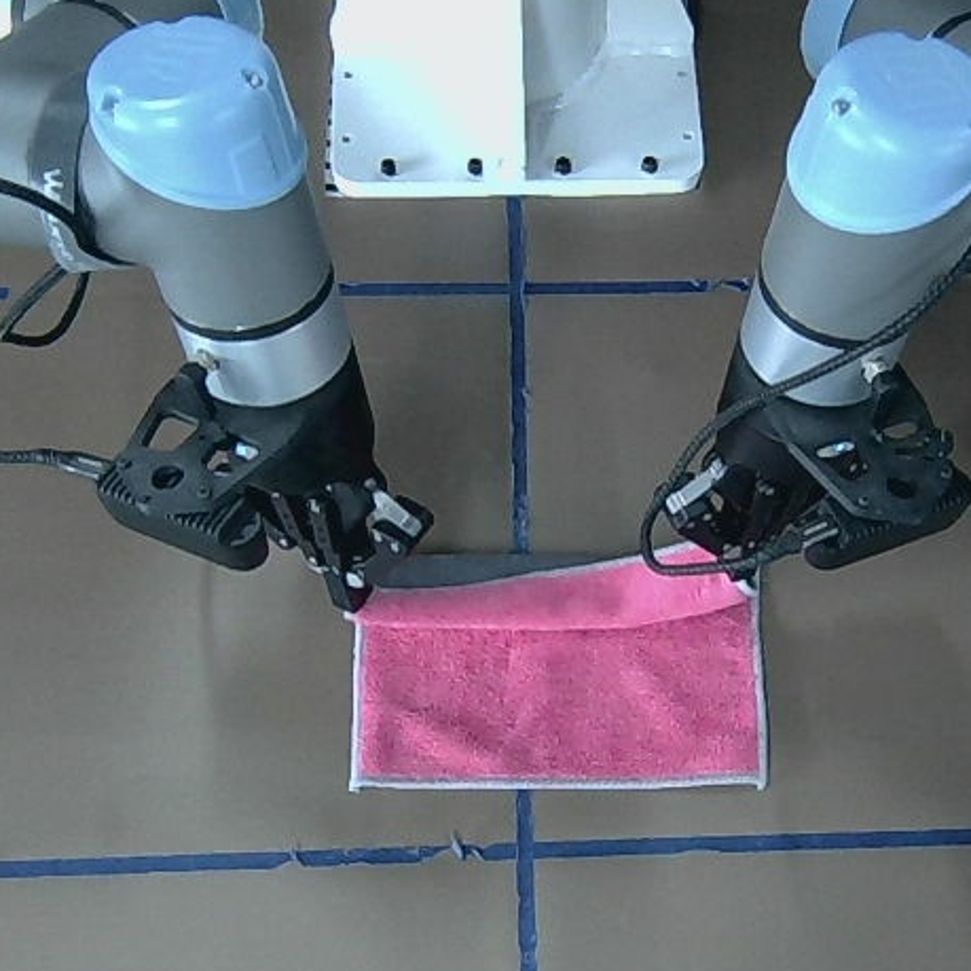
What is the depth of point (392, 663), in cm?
87.4
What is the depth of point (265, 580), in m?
0.895
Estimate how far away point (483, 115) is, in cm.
103.6
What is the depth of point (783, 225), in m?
0.621
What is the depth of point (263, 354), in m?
0.642
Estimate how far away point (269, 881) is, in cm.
81.7
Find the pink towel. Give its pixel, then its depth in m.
(635, 673), 0.882 m
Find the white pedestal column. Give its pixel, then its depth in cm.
(479, 47), 100.5 cm
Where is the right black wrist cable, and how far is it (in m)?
(66, 206), 0.594 m
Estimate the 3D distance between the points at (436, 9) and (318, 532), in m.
0.448
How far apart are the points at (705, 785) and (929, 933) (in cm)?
15.2
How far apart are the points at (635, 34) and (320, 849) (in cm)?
63.6
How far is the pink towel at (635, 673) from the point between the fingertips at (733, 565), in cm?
8.9
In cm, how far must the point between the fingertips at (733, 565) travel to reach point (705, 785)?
13.0
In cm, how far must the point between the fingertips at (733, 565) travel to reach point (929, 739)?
15.9
